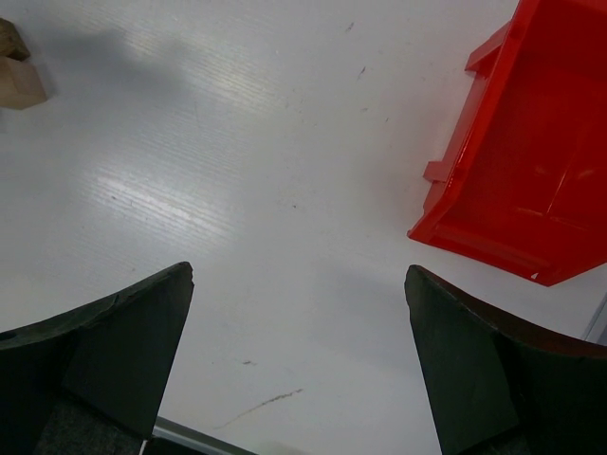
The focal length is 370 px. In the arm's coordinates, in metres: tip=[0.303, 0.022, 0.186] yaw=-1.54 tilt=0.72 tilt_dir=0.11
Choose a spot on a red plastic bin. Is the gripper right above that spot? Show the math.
Red plastic bin: pixel (515, 203)
Where the gripper would land: (320, 215)
Gap right in the picture ~ 0.163 m
Gap up in the picture ~ 0.012 m
Picture right, in the arm's axes = (cos(yaw), sin(yaw)) = (cos(-1.54), sin(-1.54)) = (0.031, -1.000)
Picture up, in the arm's axes = (-sin(yaw), cos(yaw)) = (1.000, 0.031)
Move = gap right * picture right + gap up * picture up = 0.163 * (0.031, -1.000) + 0.012 * (1.000, 0.031) = (0.017, -0.163) m
New position = tip + move = (0.303, 0.022) + (0.017, -0.163) = (0.320, -0.141) m
Distance to move = sqrt(0.017**2 + (-0.163)**2) = 0.164 m
Lined up (within 0.02 m)? 0.164 >= 0.02, so no
